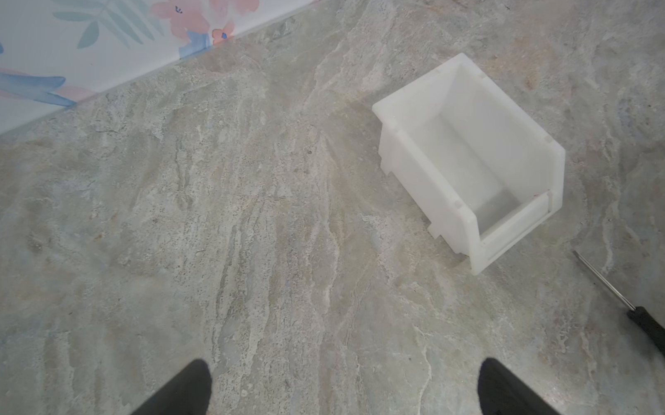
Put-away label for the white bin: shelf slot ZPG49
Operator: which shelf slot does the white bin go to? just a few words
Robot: slot ZPG49
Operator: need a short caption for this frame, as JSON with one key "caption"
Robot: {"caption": "White plastic bin and a screwdriver on a grey stone-look surface"}
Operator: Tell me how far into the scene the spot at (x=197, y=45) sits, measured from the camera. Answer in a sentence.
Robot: The spot at (x=197, y=45) appears at a camera distance of 0.415m.
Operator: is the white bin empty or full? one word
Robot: empty
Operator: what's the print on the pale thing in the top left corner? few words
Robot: pastel flowers and leaves
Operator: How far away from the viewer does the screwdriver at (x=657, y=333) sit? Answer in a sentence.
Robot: The camera is separated from the screwdriver at (x=657, y=333) by 0.242m.
